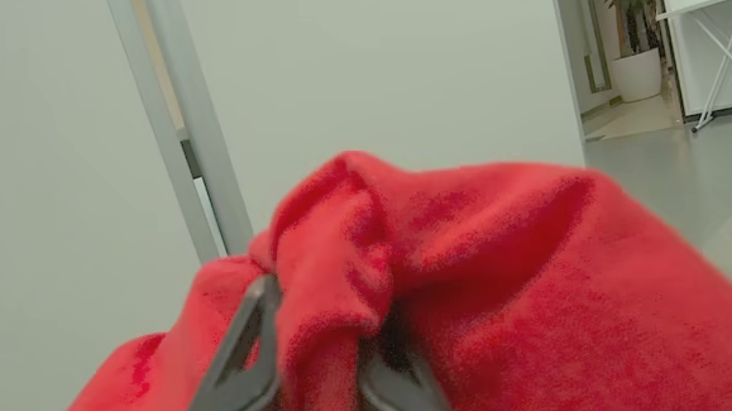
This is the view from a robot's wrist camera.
- So how far away from us is point (86,73) in this picture? I need it in millimeters.
- Close to 627 mm.
- So how far away from us is point (252,116) in this picture? I need it in millimeters.
- Close to 776 mm.
- So how far away from us is point (101,259) in this picture? I need it in millimeters.
- Close to 616 mm.
- So how far away from us is point (166,238) in this picture? I need it in millimeters.
- Close to 674 mm.
